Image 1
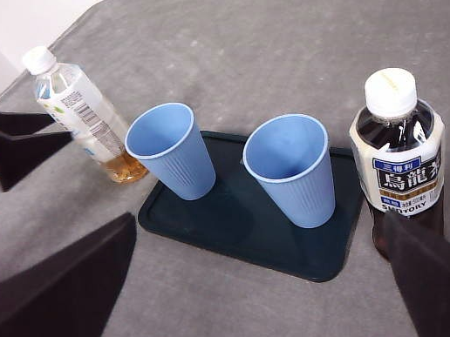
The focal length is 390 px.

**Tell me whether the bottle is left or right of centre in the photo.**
Left

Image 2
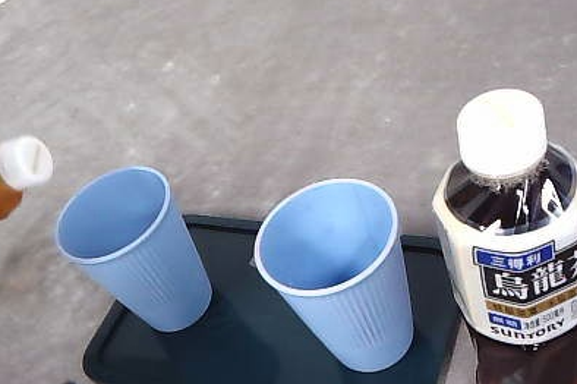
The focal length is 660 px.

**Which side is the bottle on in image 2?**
Right

